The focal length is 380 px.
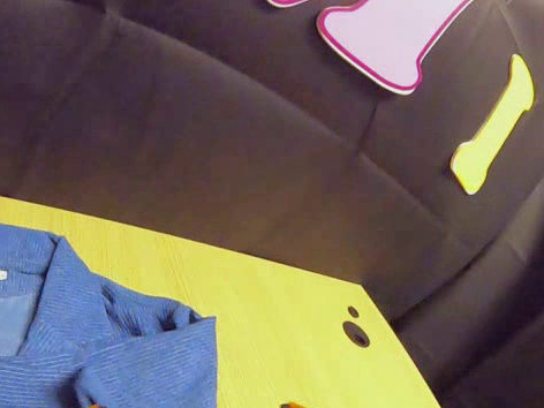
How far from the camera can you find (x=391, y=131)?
413mm

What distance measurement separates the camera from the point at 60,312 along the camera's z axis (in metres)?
0.228

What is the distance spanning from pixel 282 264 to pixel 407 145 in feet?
0.849

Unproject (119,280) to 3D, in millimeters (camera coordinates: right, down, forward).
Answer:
(-147, 81, 326)

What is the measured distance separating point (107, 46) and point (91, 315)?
0.263m

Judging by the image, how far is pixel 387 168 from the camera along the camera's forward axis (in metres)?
0.453

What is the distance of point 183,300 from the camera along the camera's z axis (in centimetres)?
35.4

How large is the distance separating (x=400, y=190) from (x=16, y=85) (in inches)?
18.17

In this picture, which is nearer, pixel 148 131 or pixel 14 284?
pixel 14 284

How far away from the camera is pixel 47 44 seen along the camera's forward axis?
0.245 meters

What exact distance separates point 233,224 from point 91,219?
17.0cm

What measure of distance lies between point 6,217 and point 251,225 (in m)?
0.287

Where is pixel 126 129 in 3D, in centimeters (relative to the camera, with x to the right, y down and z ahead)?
(-13.6, -8.8, 33.5)

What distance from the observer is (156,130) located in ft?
1.148

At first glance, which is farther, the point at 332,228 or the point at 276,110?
the point at 332,228

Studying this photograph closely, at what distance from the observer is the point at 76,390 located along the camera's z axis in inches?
6.95

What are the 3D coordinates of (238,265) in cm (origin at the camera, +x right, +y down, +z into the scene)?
(-4.3, 8.9, 46.4)

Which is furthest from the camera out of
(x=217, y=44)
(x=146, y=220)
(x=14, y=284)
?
(x=146, y=220)

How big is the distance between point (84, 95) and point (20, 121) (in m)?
0.066

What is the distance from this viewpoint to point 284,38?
1.085ft

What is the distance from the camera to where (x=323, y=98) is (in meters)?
0.372

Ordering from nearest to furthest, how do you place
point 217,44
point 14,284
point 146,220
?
point 14,284, point 217,44, point 146,220
